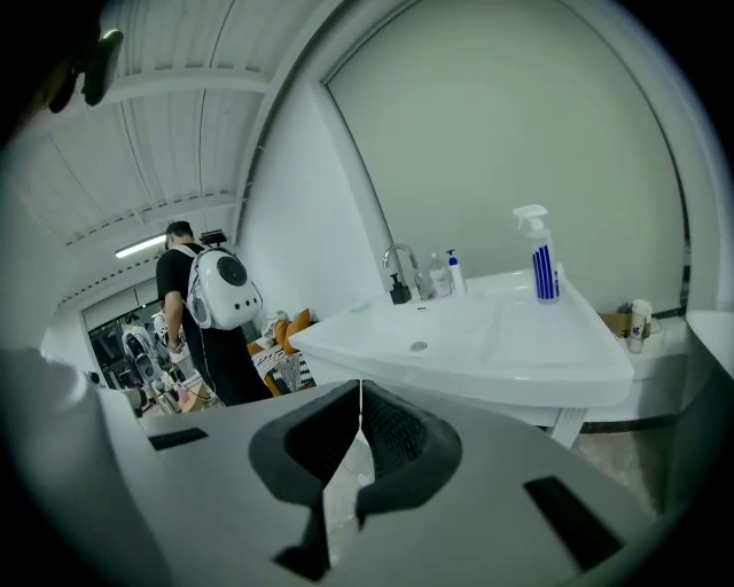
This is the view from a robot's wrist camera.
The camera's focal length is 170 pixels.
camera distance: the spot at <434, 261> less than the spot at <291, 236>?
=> Yes.
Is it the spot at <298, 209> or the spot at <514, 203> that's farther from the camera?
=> The spot at <298, 209>.
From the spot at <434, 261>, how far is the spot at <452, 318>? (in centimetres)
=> 26.2 cm.
